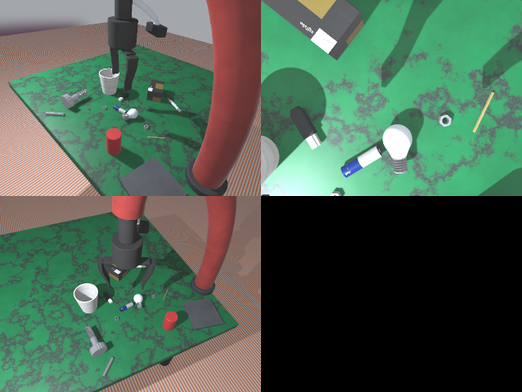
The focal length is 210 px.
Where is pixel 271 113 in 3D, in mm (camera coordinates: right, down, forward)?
(-148, 20, 252)

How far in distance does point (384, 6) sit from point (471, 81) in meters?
0.137

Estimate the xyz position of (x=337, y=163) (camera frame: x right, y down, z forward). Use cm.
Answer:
(-6.7, 8.1, 25.7)

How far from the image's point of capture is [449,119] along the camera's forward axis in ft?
0.839

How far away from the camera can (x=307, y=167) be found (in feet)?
0.837

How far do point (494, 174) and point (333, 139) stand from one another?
0.201 metres

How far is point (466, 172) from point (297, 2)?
10.56 inches

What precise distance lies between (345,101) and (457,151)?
0.150m

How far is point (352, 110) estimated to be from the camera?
0.257m

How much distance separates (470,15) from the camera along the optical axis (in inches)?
10.33

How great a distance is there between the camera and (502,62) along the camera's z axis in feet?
0.869

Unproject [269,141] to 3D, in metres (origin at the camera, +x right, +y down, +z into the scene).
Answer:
(-0.146, 0.053, 0.244)

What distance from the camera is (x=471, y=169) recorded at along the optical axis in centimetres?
26.5

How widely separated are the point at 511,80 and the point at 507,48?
1.53 inches

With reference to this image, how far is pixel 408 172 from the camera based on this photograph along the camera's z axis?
0.856 ft

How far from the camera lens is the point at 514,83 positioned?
10.46 inches

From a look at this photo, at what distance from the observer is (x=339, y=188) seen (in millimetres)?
257
